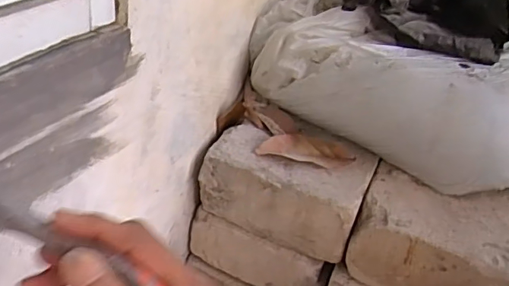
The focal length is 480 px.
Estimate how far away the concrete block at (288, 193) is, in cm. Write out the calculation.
Endpoints: (206, 152), (358, 210)
Real size ≈ 21.8 cm
Apparent size = √((358 − 206)² + (210 − 152)²) = 163 px
Depth = focal length × real size ÷ apparent size = 480 × 21.8 ÷ 163 = 64.2 cm
